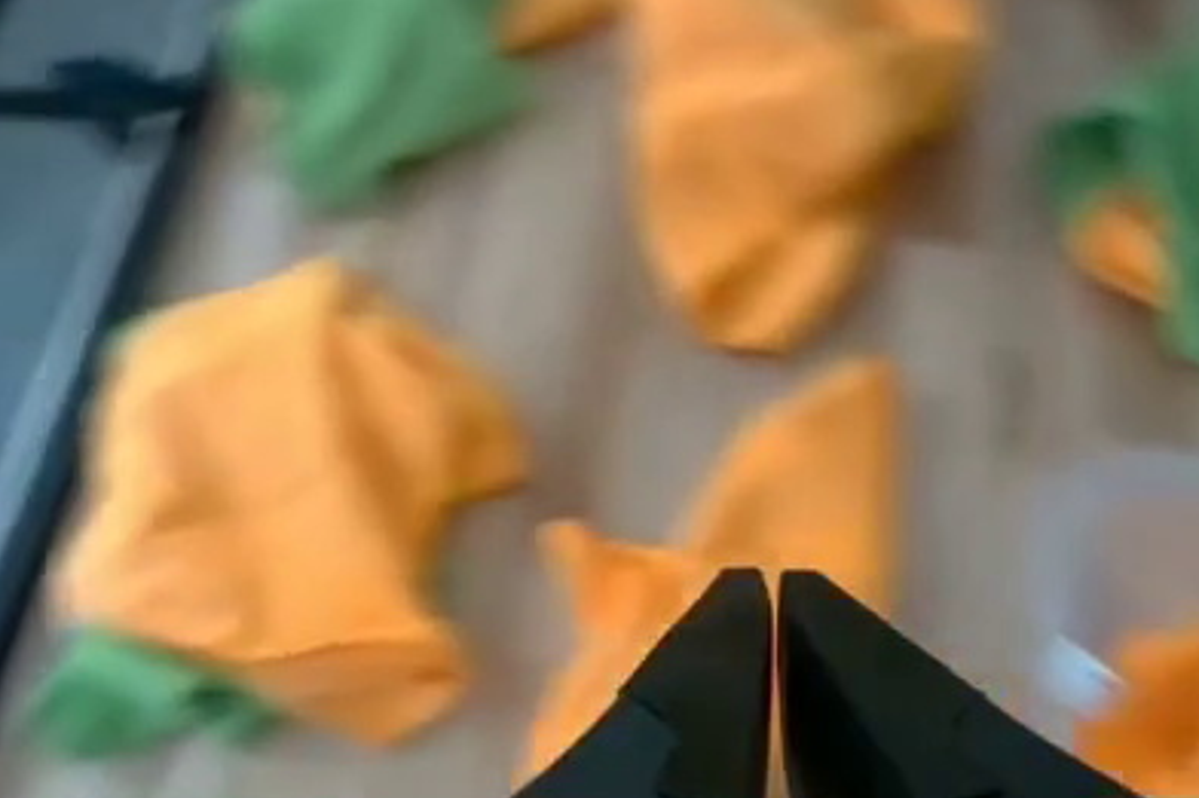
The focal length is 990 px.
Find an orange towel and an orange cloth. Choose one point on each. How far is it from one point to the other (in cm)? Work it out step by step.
Orange towel: at (809, 38), depth ≈ 47.9 cm
Orange cloth: at (298, 438), depth ≈ 44.0 cm
Difference in the image plane ≈ 30.3 cm
Depth difference = 47.9 - 44.0 = 3.9 cm
Distance = √(difference in the image plane² + depth difference²) = √(30.3² + 3.9²) = 30.5 cm
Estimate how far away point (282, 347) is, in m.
0.457
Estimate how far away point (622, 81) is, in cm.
56.3
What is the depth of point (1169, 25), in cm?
53.0
